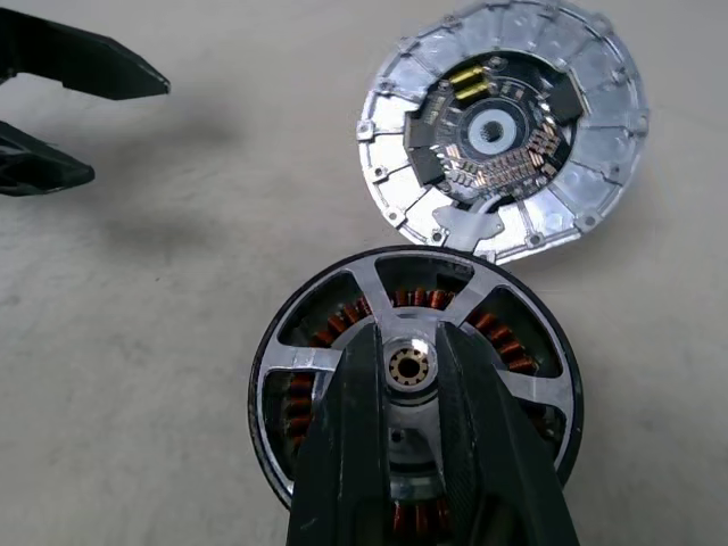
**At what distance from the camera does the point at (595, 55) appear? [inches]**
It's 5.1 inches away.

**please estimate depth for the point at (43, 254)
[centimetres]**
Around 20.2 centimetres.

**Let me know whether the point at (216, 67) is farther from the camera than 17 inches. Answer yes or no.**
no

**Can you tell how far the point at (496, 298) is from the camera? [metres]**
About 0.108 metres from the camera.

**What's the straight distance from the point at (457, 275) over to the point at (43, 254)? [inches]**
Estimated: 7.5 inches.

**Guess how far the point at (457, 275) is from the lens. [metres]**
0.112 metres from the camera.

